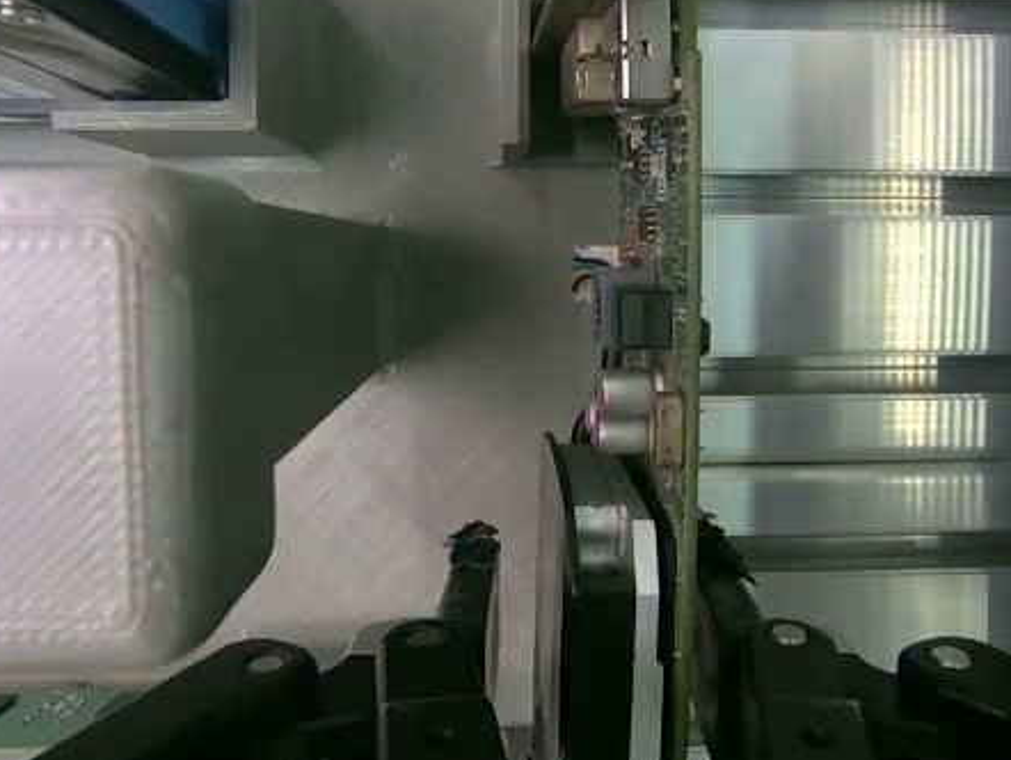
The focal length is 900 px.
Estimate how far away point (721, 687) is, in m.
0.114
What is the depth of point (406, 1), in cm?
18.4
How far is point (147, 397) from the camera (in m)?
0.048
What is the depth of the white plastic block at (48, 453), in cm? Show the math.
Real size ≈ 2.7 cm
Edges: (48, 170), (48, 667)
Apparent size = 667 - 170 = 497 px
Distance from the camera = focal length × real size / apparent size = 900 × 2.7 / 497 = 4.9 cm
